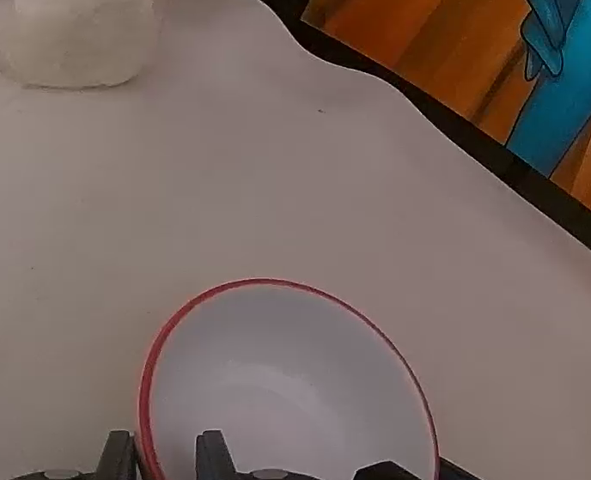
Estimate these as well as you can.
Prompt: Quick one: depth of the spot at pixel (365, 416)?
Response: 0.187 metres

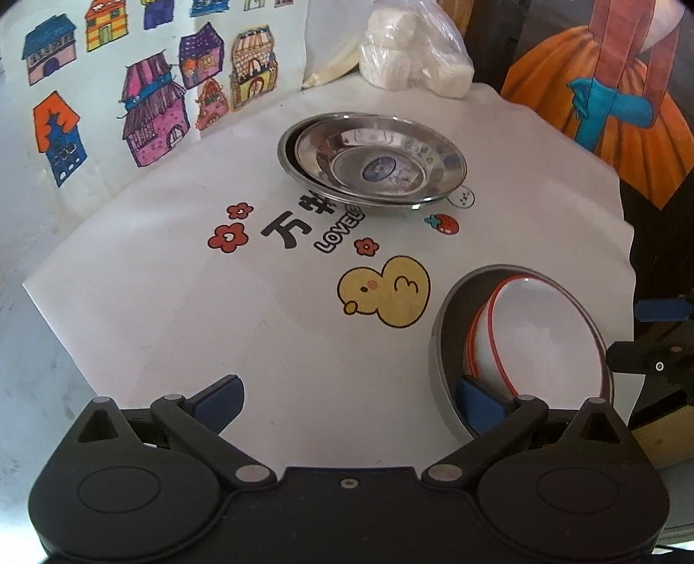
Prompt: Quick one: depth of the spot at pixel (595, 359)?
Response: 0.146 metres

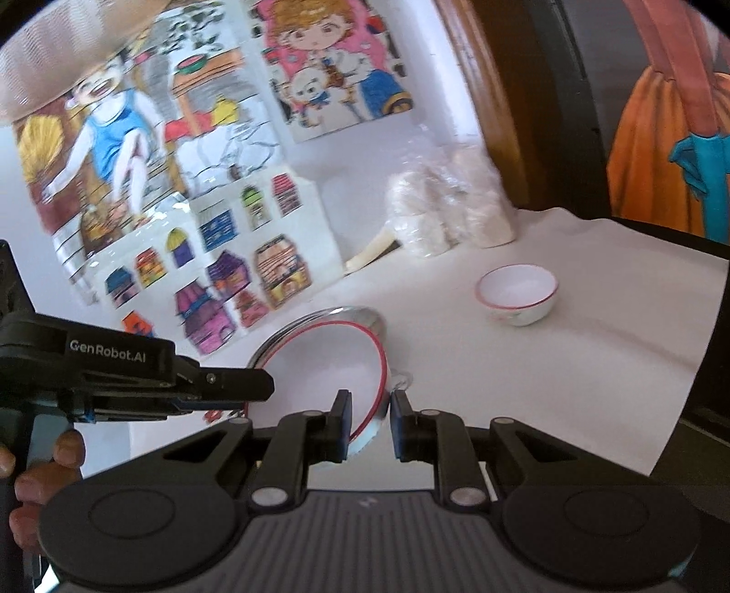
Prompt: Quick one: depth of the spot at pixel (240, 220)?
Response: 0.458 metres

